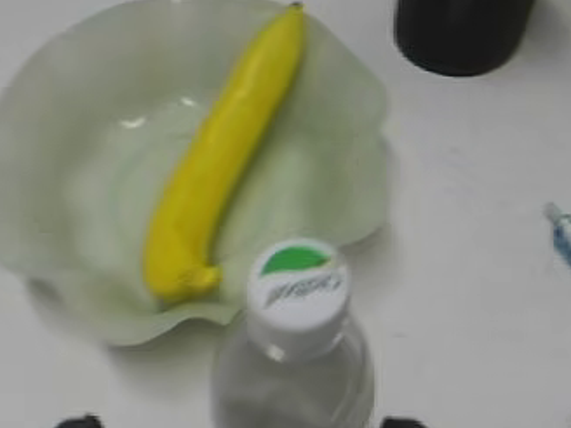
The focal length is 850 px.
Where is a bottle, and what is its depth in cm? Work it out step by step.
Pixel: (291, 373)
Edge pixels: (213, 381), (373, 381)
Span in the image = 373 − 213 = 160 px
Actual span ≈ 5.4 cm
Depth = focal length × actual span / span in the image = 850 × 5.4 / 160 = 28.7 cm
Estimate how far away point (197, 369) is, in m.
0.418
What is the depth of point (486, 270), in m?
0.436
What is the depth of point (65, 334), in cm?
43.3
